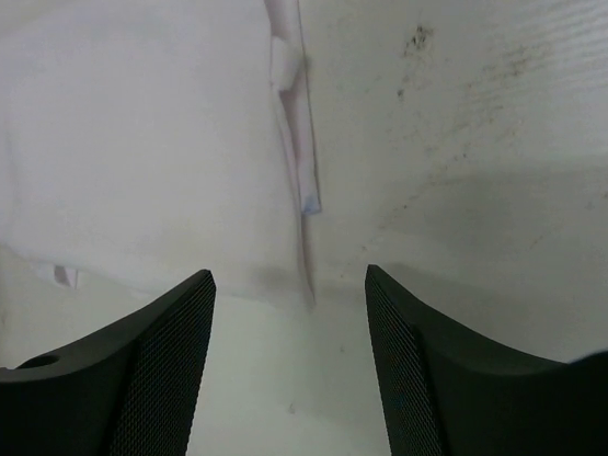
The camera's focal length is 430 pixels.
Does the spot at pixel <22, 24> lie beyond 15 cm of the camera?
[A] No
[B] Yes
B
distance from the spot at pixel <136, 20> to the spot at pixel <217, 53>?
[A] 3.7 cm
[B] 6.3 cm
B
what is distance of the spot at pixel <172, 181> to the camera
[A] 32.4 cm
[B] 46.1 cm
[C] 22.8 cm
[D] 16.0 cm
C
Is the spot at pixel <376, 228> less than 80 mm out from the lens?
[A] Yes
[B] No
B
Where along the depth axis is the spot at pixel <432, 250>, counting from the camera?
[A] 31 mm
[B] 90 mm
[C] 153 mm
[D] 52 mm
C
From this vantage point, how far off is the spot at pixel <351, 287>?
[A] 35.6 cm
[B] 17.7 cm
B
